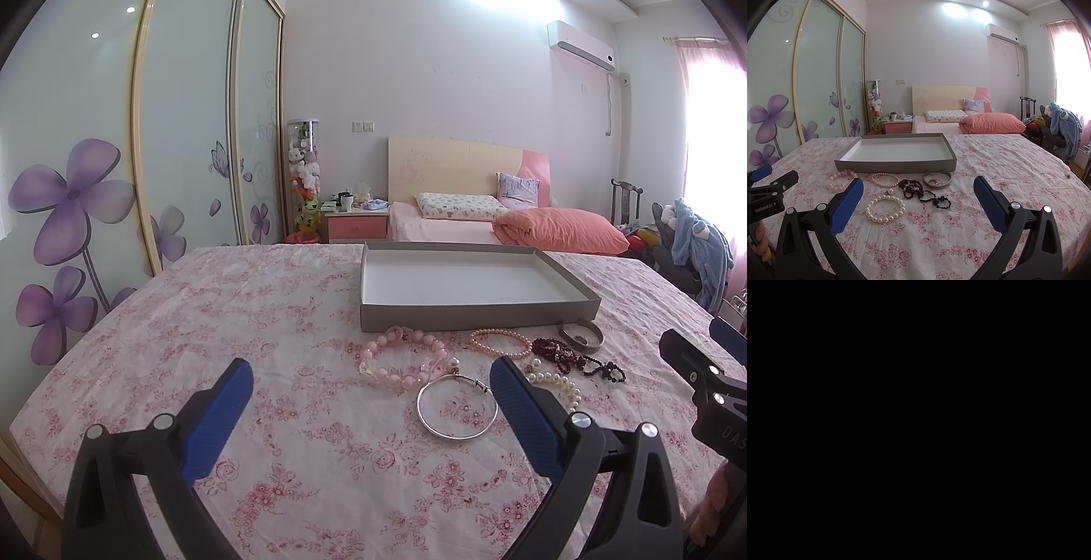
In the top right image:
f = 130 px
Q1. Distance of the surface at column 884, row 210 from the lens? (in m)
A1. 0.210 m or so.

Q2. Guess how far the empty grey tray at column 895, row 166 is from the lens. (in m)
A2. 0.312 m.

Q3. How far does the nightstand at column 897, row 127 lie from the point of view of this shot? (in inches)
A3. Roughly 84.5 in from the viewpoint.

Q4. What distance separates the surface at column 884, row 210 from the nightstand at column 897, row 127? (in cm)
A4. It's about 198.5 cm.

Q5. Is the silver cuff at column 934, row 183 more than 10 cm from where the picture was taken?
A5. Yes

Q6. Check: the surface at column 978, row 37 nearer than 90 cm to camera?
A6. No

